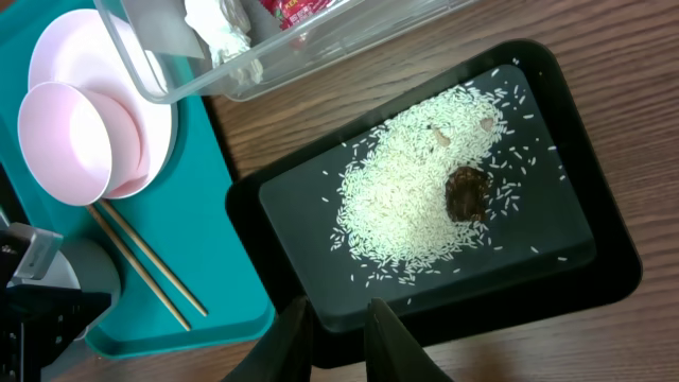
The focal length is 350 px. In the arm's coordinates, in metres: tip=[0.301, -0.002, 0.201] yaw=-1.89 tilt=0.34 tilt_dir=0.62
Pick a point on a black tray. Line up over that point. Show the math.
Black tray: at (515, 288)
Going straight down, the gripper lands at: (406, 178)
Offset right in the image ≈ 0.092 m
Offset up in the image ≈ -0.084 m
Image right, in the arm's axes = (cos(yaw), sin(yaw)) = (cos(-1.89), sin(-1.89)) = (-0.314, -0.949)
Image up, in the arm's axes = (-sin(yaw), cos(yaw)) = (0.949, -0.314)
Move = offset right × image right + offset up × image up = 0.092 × (-0.314, -0.949) + (-0.084) × (0.949, -0.314) = (-0.109, -0.061) m
New position = tip + move = (0.301, -0.002) + (-0.109, -0.061) = (0.192, -0.063) m
Length of the move = √((-0.109)² + (-0.061)²) = 0.125 m
Lined up already (within 0.02 m)? 0.125 ≥ 0.02, so no
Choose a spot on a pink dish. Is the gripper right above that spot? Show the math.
Pink dish: at (79, 137)
Going straight down, the gripper lands at: (406, 178)
Offset right in the image ≈ -0.355 m
Offset up in the image ≈ 0.025 m
Image right, in the arm's axes = (cos(yaw), sin(yaw)) = (cos(-1.89), sin(-1.89)) = (-0.314, -0.949)
Image up, in the arm's axes = (-sin(yaw), cos(yaw)) = (0.949, -0.314)
Move = offset right × image right + offset up × image up = -0.355 × (-0.314, -0.949) + 0.025 × (0.949, -0.314) = (0.135, 0.329) m
New position = tip + move = (0.301, -0.002) + (0.135, 0.329) = (0.436, 0.327) m
Length of the move = √(0.135² + 0.329²) = 0.356 m
Lined up (within 0.02 m)? 0.356 ≥ 0.02, so no
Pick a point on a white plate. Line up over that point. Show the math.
White plate: at (76, 59)
Going straight down, the gripper lands at: (406, 178)
Offset right in the image ≈ -0.348 m
Offset up in the image ≈ 0.106 m
Image right, in the arm's axes = (cos(yaw), sin(yaw)) = (cos(-1.89), sin(-1.89)) = (-0.314, -0.949)
Image up, in the arm's axes = (-sin(yaw), cos(yaw)) = (0.949, -0.314)
Move = offset right × image right + offset up × image up = -0.348 × (-0.314, -0.949) + 0.106 × (0.949, -0.314) = (0.210, 0.297) m
New position = tip + move = (0.301, -0.002) + (0.210, 0.297) = (0.511, 0.295) m
Length of the move = √(0.210² + 0.297²) = 0.364 m
Lined up already (within 0.02 m)? 0.364 ≥ 0.02, so no
